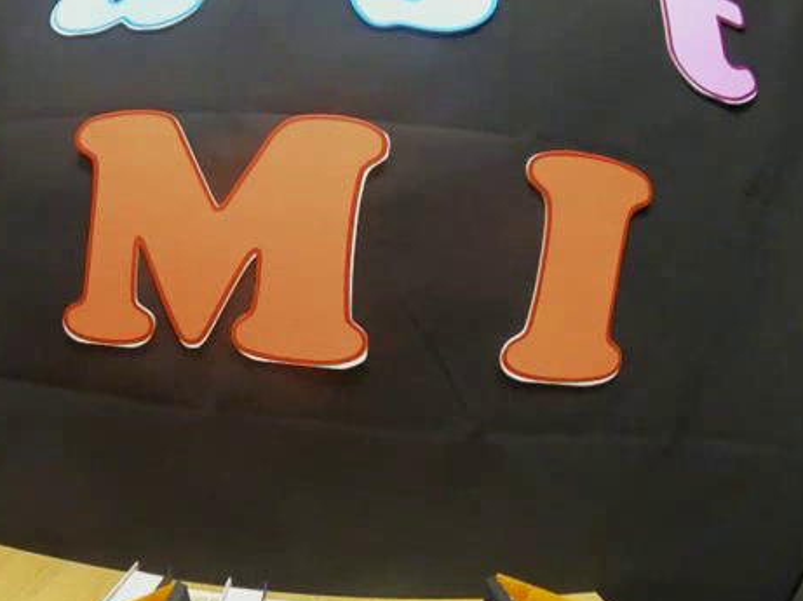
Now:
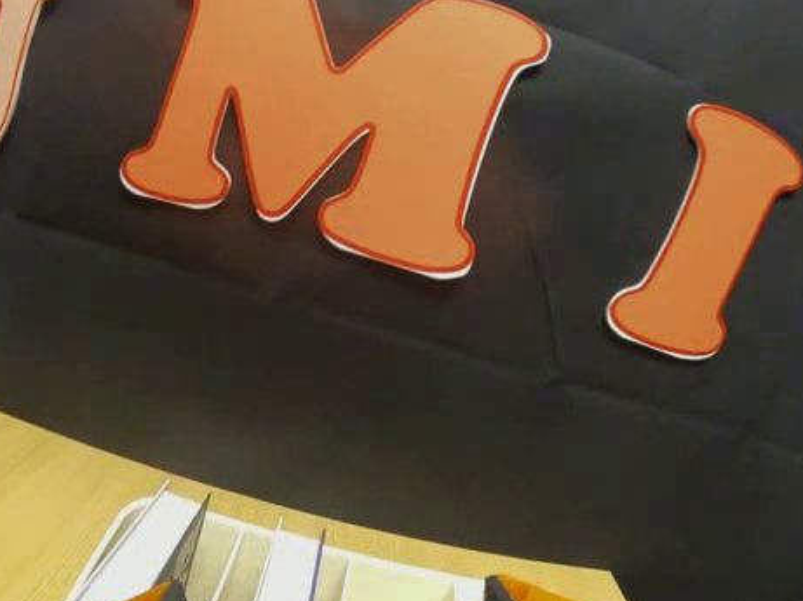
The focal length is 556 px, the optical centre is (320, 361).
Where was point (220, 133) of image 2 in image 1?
[137, 279]
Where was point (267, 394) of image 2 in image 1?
[229, 493]
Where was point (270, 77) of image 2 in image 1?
[167, 223]
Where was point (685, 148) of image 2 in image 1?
[531, 199]
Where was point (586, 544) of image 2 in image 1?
[563, 570]
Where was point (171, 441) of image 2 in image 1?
[154, 550]
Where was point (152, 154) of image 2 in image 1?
[86, 305]
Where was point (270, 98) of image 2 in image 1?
[171, 241]
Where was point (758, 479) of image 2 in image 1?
[709, 473]
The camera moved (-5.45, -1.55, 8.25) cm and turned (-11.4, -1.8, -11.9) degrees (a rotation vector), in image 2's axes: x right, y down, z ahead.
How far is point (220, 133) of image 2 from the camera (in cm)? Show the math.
Same point in image 1: (137, 279)
Lens distortion: too large to triangulate
Depth by eye ~ 46.5 cm
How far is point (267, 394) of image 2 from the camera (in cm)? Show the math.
Same point in image 1: (229, 493)
Lens distortion: too large to triangulate
Depth by eye ~ 59.4 cm
